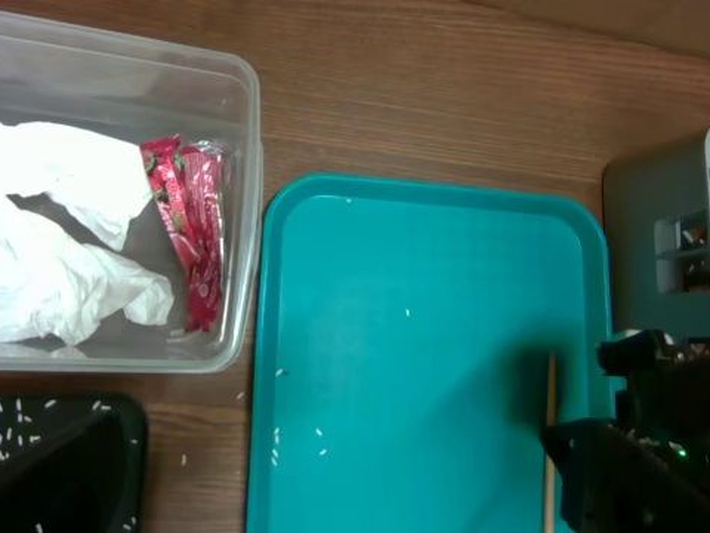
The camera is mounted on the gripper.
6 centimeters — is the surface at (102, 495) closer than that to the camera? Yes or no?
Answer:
no
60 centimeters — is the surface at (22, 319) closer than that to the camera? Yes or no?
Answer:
yes
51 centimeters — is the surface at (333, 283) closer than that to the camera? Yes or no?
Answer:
yes
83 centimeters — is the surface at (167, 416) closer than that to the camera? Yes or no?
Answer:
yes
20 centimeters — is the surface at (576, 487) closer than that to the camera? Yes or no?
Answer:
no
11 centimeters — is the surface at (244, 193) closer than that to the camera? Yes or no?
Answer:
no
